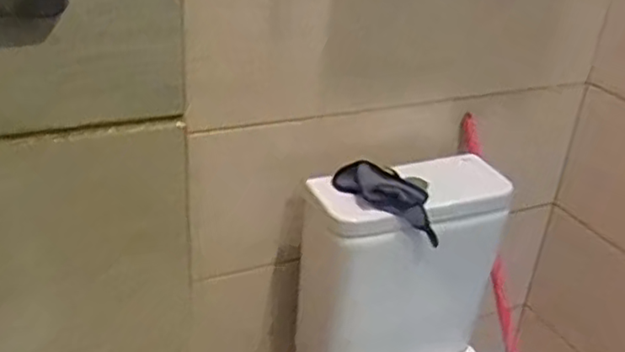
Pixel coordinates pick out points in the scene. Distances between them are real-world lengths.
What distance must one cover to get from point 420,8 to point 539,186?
53.1 cm

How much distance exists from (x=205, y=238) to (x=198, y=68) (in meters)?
0.341

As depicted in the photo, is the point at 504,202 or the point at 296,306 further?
the point at 296,306

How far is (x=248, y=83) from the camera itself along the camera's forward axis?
1161mm

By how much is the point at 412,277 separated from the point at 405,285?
2.4cm

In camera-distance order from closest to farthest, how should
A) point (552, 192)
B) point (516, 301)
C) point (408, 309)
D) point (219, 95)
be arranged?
point (219, 95), point (408, 309), point (552, 192), point (516, 301)

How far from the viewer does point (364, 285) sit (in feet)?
4.578

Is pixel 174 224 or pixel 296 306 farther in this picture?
pixel 296 306

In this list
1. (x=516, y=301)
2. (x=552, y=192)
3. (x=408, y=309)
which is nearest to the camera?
(x=408, y=309)

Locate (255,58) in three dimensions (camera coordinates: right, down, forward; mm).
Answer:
(-96, -198, 1126)

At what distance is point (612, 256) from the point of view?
153.2cm

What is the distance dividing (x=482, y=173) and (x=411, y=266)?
0.789ft

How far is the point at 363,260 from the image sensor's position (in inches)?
54.18

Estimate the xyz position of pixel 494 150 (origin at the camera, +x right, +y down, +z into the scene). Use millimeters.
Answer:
(428, -60, 1568)

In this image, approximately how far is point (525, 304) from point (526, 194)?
324 mm

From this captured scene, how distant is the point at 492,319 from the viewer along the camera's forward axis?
4.659 feet

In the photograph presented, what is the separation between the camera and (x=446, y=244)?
136.7 cm

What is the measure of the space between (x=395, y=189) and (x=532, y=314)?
81.0 cm

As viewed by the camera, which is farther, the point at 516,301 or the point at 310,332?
the point at 516,301

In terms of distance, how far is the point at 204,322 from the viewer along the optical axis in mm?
1388

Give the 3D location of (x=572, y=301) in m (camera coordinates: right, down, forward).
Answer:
(0.642, 0.309, 1.652)

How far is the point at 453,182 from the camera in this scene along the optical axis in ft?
4.232

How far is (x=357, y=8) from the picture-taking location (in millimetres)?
1338
